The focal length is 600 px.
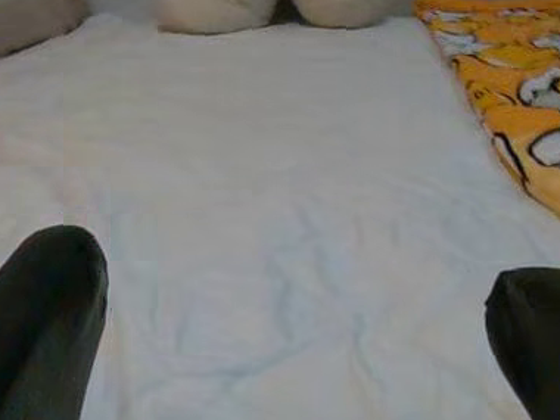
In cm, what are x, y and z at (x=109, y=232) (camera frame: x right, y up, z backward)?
(-13.6, -1.8, -47.2)

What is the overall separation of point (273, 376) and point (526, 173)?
338 mm

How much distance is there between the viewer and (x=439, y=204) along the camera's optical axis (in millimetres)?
513

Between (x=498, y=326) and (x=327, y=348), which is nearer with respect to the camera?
(x=498, y=326)

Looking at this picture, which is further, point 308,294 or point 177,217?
point 177,217

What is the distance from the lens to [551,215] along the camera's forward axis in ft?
1.603

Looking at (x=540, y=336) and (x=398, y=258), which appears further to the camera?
(x=398, y=258)

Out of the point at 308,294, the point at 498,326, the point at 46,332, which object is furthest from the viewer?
the point at 308,294

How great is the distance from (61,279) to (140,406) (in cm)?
26.5

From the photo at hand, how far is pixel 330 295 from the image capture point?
40.1 centimetres

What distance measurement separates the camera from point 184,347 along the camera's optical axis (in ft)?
1.174

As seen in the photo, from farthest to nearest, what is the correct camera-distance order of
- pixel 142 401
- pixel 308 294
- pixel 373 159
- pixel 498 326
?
pixel 373 159, pixel 308 294, pixel 142 401, pixel 498 326

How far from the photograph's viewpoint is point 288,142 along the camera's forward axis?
2.143 feet

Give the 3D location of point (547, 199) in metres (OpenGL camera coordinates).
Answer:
(0.222, 0.008, -0.512)

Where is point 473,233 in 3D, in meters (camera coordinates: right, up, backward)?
(0.148, -0.019, -0.468)

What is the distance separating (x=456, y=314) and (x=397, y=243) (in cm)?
9.0

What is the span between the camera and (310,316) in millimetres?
381

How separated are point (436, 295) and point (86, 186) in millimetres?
327

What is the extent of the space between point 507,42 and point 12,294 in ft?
3.414

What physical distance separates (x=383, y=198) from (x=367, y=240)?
0.076 meters

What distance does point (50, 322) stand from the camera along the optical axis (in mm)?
74

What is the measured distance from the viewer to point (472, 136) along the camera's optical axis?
2.136ft

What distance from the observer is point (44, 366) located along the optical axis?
0.232 feet
